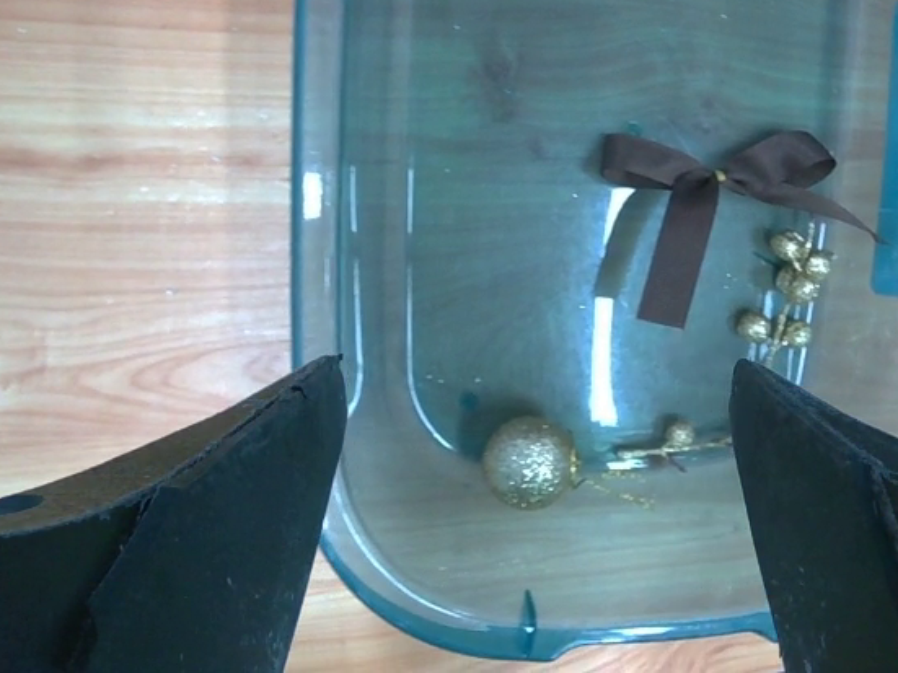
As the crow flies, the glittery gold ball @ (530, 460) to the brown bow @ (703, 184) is 130 millimetres.
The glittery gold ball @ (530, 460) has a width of 38 millimetres.
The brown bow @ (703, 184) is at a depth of 286 millimetres.
